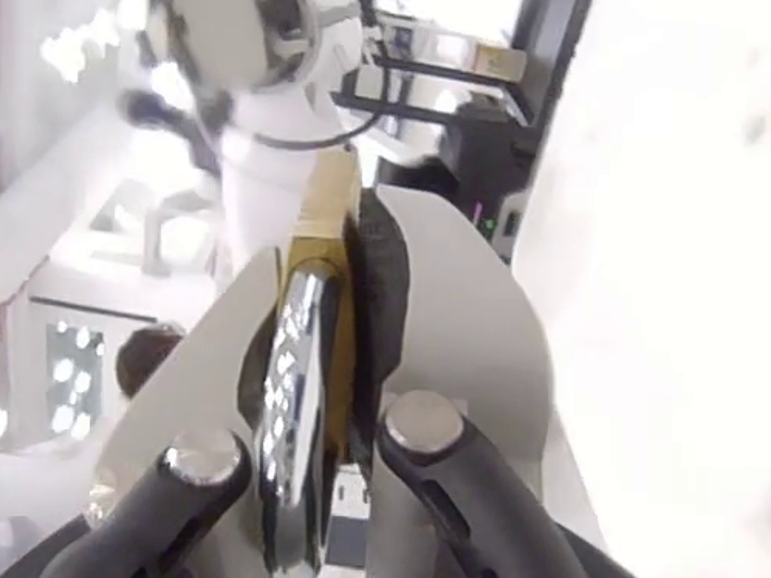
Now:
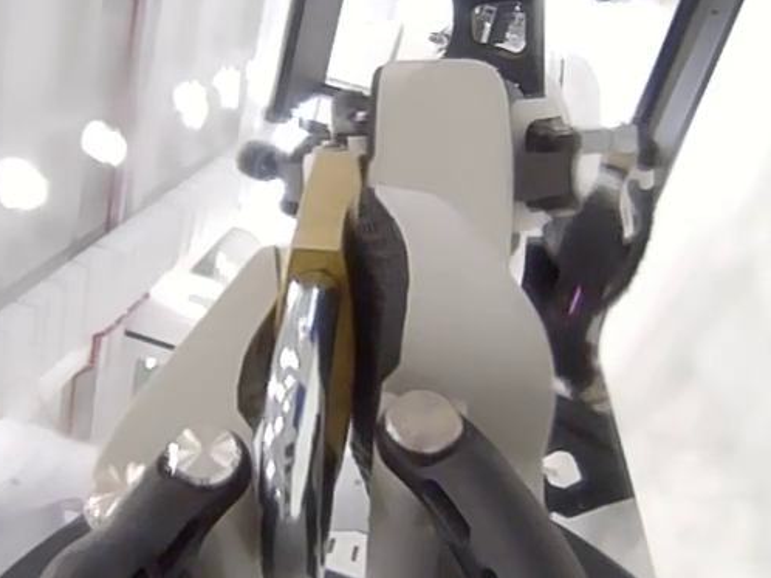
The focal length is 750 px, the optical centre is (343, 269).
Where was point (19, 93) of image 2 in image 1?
out of view
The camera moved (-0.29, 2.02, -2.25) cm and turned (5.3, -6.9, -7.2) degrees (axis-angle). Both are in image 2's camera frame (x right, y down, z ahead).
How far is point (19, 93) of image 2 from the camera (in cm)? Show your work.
In image 1: out of view, so can't triangulate
Depth by eye ≈ 479.4 cm
